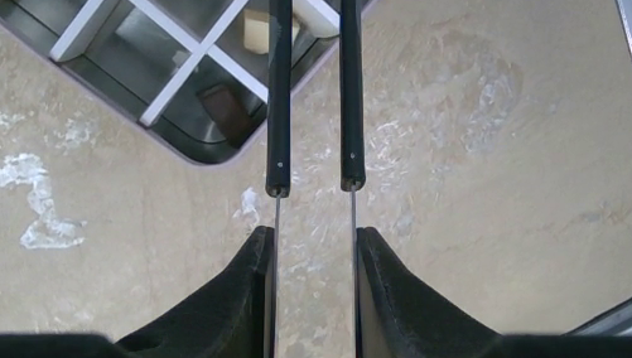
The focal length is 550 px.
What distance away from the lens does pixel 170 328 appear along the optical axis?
0.264 feet

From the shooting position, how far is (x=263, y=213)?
0.33 m

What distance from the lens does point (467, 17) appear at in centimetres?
31.0

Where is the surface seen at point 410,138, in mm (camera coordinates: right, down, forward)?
(56, -24, 327)

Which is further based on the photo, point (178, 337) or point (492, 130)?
point (492, 130)

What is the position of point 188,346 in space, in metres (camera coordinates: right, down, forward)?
(-0.017, 0.022, 0.071)

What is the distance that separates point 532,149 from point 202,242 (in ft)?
0.69

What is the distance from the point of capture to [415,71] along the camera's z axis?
31.5 cm

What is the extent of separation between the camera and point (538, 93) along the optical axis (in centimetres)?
33.2

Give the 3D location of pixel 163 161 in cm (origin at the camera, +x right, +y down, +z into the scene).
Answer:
(-8.5, -0.9, 30.7)

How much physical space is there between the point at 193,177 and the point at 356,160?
0.638 feet

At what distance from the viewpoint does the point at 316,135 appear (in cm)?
31.7

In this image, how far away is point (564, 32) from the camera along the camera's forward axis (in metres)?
0.32

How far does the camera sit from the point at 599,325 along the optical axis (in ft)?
1.30

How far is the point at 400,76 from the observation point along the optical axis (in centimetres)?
31.4

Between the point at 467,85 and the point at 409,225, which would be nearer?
the point at 467,85

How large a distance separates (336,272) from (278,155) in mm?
222

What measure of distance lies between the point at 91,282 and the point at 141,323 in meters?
0.04

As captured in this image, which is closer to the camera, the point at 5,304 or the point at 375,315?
the point at 375,315

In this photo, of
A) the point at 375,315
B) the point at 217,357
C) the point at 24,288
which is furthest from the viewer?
the point at 24,288

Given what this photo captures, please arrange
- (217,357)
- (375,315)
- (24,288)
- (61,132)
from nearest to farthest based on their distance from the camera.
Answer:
(217,357), (375,315), (61,132), (24,288)

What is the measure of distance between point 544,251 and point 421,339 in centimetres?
32.6
